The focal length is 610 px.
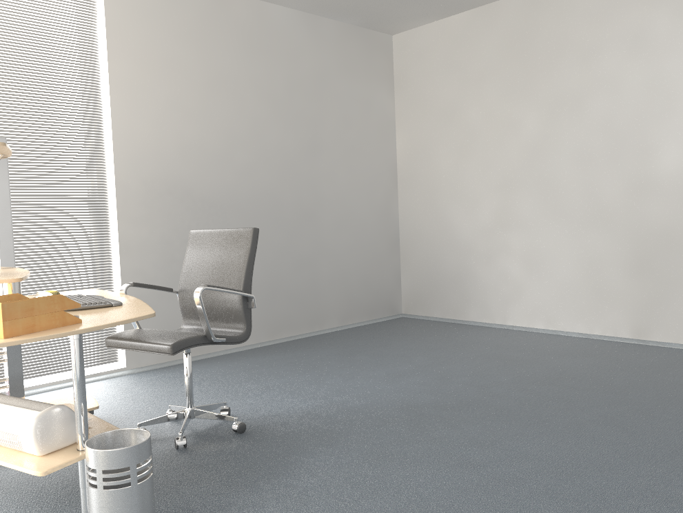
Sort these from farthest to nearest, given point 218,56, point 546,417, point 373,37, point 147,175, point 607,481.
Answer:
1. point 373,37
2. point 218,56
3. point 147,175
4. point 546,417
5. point 607,481

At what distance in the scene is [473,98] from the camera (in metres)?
5.78

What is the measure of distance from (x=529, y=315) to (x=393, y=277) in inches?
60.9

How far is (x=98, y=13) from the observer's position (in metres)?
4.41

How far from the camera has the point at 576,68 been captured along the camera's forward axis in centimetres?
505

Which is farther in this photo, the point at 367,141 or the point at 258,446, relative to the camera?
the point at 367,141

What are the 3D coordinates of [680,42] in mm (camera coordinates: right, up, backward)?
(2485, 1569, -4481)

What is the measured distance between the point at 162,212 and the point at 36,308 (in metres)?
2.69

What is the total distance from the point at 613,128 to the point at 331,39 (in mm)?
2683

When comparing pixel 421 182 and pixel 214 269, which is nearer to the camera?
pixel 214 269

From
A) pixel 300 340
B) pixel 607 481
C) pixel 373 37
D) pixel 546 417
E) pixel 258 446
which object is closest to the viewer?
pixel 607 481

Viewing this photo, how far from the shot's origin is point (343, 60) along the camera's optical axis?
19.6 ft

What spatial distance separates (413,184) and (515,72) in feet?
4.97

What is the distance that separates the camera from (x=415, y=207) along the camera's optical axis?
251 inches

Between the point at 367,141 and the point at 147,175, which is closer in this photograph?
the point at 147,175

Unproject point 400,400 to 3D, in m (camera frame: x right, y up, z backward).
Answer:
(0.34, -0.84, -3.57)

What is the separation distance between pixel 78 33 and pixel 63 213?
127 centimetres

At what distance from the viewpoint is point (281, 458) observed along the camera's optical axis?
9.09ft

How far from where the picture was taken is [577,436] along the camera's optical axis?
2903mm

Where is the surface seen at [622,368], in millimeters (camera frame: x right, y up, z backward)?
(1876, -749, -4095)

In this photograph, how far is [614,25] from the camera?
4811mm

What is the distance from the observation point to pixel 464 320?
19.8 feet

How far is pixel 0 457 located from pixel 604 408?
112 inches
